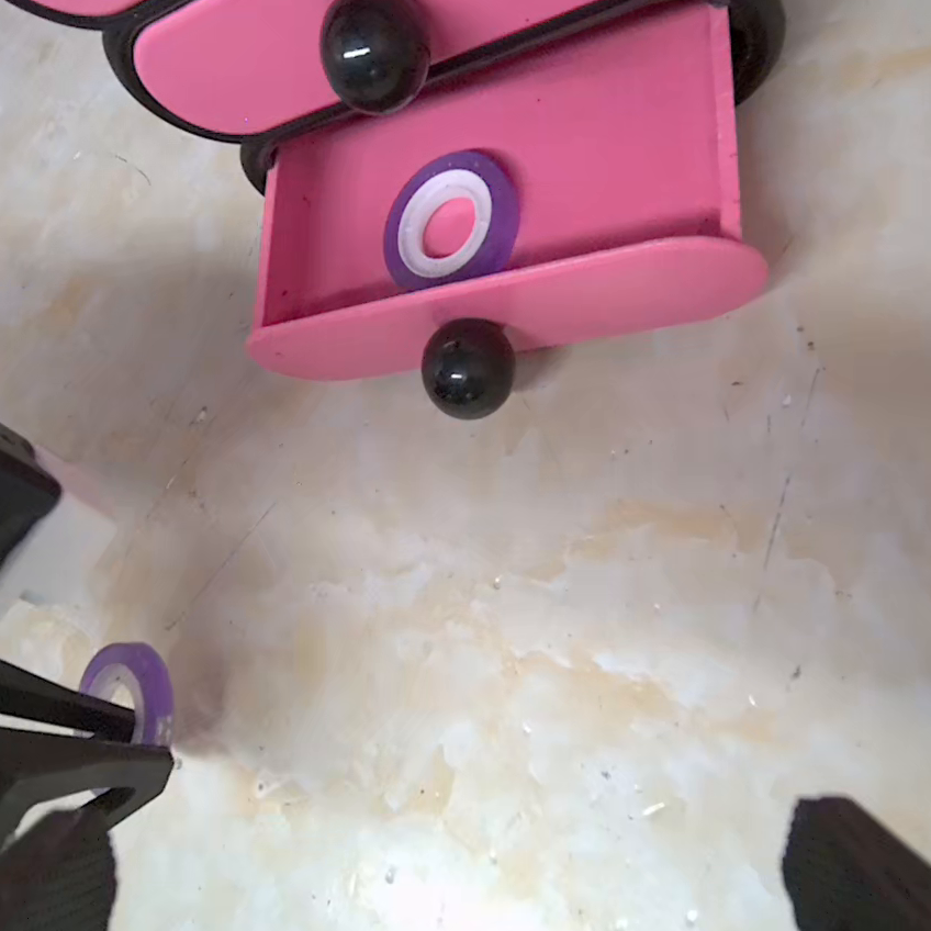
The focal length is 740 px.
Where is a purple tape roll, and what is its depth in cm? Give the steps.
Pixel: (466, 176)
Opposite edges: (385, 233), (518, 202)
Apparent span = √((518 - 385)² + (233 - 202)²) = 137 px
Actual span ≈ 5.3 cm
Distance from the camera = focal length · actual span / apparent span = 740 · 5.3 / 137 = 28.6 cm
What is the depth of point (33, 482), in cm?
18.6
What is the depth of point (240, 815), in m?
0.29
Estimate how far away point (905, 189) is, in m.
0.22
